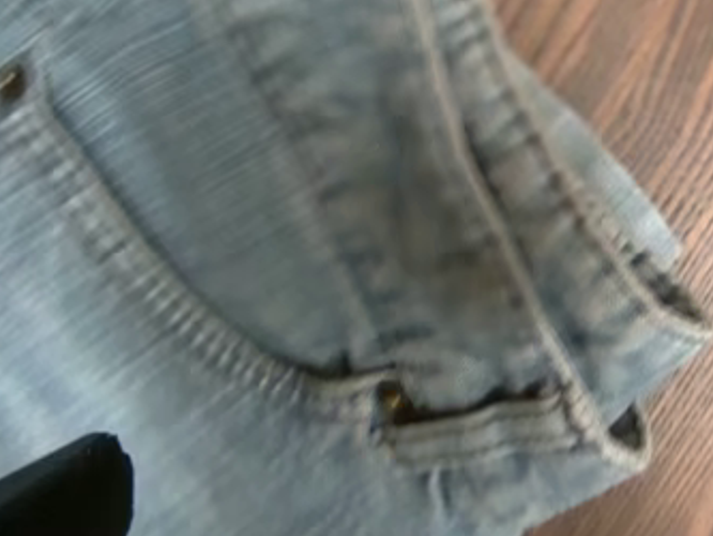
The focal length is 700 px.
So is point <534, 46> further from the camera than 32 cm, would you say?
=> no
So is point <210, 344> further from the camera than 10 cm, would you say?
=> yes
So is point <275, 219> further from the camera than 8 cm, would you say?
=> yes
So is point <84, 63> further from the camera than 31 cm, would you say?
=> no
So is point <709, 384> further from the camera than 40 cm, would you say?
=> no
So is point <26, 406> further from the camera than 29 cm, would you say?
=> no
How far back from the lens is point <677, 393>? Round it.
=> It's 22 cm away.
